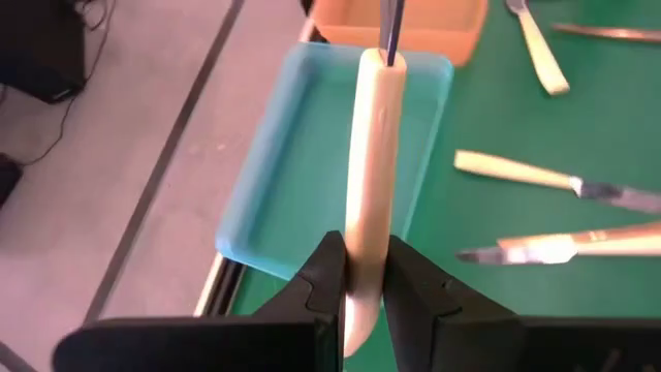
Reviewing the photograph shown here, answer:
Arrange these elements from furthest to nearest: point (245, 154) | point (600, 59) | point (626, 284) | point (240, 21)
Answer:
1. point (240, 21)
2. point (245, 154)
3. point (600, 59)
4. point (626, 284)

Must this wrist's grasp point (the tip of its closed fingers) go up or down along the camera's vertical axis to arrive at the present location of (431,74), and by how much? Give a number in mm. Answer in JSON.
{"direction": "up", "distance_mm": 139}

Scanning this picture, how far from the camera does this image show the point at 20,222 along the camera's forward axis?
184.9 centimetres

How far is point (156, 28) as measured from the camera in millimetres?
1919

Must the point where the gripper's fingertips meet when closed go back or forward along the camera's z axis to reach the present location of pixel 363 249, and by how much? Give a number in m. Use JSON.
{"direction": "back", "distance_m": 0.022}

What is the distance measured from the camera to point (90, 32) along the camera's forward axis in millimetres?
2087

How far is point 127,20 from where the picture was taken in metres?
2.02

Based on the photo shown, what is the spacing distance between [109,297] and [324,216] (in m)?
1.60

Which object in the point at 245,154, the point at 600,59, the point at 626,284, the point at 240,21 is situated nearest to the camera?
the point at 626,284

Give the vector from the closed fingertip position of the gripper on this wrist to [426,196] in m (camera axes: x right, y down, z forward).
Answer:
(0.089, -0.011, 0.249)

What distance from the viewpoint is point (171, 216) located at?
1.54 metres

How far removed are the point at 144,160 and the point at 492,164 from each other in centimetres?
175.1

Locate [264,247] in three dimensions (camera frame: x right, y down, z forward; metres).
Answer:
(-0.081, 0.068, 0.394)

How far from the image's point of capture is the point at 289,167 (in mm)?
411

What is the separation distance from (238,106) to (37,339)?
58.42 inches

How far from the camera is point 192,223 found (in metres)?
1.49

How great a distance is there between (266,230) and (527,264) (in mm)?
277

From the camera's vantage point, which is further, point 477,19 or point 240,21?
point 240,21

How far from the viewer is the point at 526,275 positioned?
31.2 cm

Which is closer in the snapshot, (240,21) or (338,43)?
(338,43)

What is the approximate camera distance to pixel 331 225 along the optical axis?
37.7 centimetres

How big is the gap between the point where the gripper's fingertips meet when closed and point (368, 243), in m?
0.02

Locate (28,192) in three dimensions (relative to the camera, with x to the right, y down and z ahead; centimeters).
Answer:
(-173.8, 1.8, 188.7)

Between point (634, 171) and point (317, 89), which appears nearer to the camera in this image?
point (634, 171)

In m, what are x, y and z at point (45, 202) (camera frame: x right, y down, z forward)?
(-1.584, 0.069, 1.824)

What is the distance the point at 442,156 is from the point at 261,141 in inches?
8.06

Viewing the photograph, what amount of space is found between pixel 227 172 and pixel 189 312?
613 millimetres
